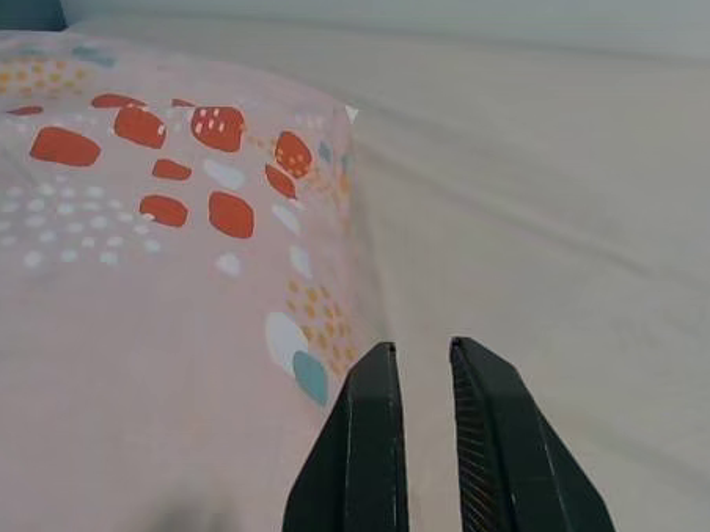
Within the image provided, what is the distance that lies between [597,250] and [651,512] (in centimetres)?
24.3

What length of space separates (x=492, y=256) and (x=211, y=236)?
29.6cm

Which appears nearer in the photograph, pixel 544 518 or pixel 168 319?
pixel 544 518

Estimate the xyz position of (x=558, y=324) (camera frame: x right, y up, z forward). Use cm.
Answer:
(14.7, -4.2, 45.8)

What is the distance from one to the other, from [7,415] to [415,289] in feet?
1.08

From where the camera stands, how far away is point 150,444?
19.9 cm

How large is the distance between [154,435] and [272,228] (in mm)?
136

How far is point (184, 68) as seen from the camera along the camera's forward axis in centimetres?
45.3

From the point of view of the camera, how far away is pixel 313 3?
2.792 ft

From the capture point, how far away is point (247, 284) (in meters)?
0.27

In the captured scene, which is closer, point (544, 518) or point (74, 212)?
point (544, 518)

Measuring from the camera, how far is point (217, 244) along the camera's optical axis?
10.95 inches

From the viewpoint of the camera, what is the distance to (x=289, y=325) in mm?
269

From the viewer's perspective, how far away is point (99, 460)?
0.19m

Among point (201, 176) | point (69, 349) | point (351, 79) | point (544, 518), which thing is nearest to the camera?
point (544, 518)

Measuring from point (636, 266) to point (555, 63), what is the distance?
409mm

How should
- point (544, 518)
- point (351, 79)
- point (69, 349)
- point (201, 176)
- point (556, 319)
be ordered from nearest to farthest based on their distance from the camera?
point (544, 518)
point (69, 349)
point (201, 176)
point (556, 319)
point (351, 79)

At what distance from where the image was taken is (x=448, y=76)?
79.0cm

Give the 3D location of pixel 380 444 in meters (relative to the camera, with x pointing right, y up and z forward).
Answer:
(0.003, -0.023, 0.079)

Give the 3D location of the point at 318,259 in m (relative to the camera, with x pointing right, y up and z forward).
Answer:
(-0.019, 0.003, 0.327)

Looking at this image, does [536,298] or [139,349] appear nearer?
[139,349]

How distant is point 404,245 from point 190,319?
0.30 meters

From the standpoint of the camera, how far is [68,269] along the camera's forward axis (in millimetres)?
237
